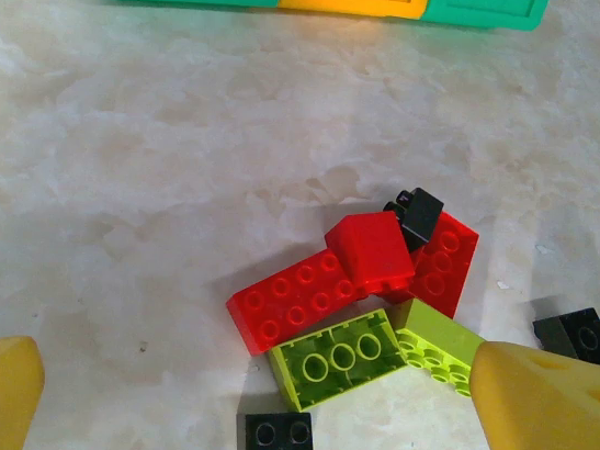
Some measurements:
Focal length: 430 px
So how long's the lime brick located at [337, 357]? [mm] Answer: About 67 mm, I think.
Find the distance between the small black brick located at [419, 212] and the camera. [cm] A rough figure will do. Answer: The depth is 25 cm.
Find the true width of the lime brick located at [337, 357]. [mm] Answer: I'd say 31 mm.
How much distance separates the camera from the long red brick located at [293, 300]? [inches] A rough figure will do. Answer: Depth: 9 in.
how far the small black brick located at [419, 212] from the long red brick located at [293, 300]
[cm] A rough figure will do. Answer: Around 9 cm, point to point.
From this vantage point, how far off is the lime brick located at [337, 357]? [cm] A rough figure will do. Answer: Roughly 22 cm from the viewpoint.
